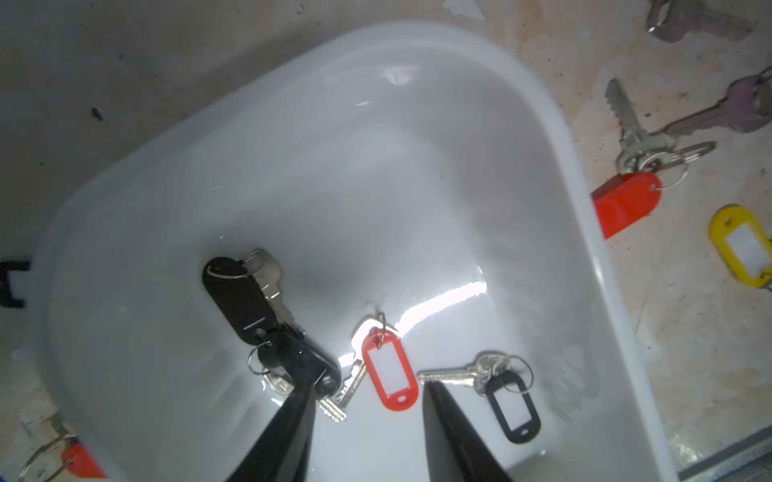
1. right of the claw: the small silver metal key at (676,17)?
yes
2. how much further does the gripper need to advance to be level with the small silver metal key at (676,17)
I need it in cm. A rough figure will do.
Looks like 10 centimetres.
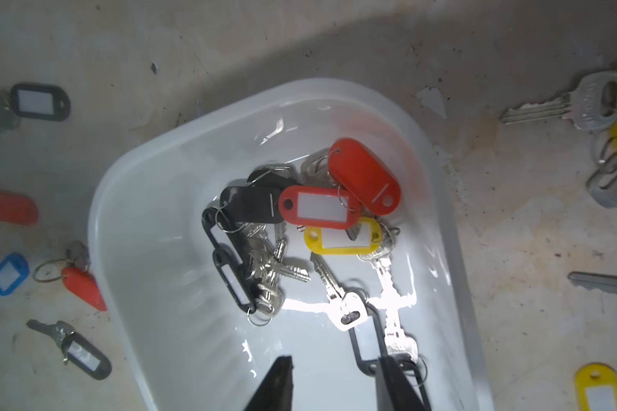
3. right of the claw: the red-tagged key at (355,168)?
yes
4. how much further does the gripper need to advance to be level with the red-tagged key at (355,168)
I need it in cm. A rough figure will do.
Looks like 8 centimetres.
